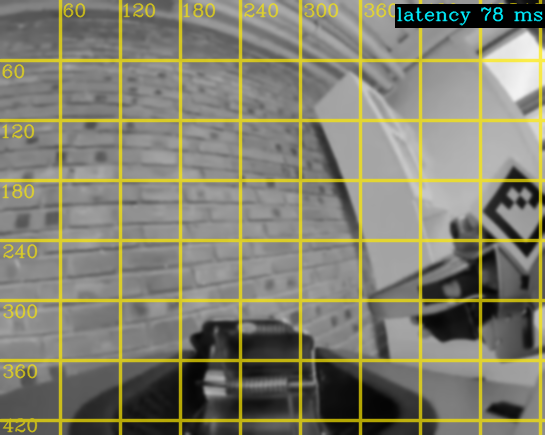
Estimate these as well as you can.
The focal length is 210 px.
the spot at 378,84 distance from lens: 195.6 centimeters
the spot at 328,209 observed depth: 104.4 centimeters
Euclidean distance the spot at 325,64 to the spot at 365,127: 127.6 centimeters
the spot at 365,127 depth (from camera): 91.0 centimeters
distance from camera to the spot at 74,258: 36.6 centimeters
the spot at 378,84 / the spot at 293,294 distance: 232.7 centimeters
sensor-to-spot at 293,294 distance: 68.0 centimeters
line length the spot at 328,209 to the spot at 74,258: 100.7 centimeters
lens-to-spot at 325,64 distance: 173.2 centimeters
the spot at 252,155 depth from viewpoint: 90.0 centimeters
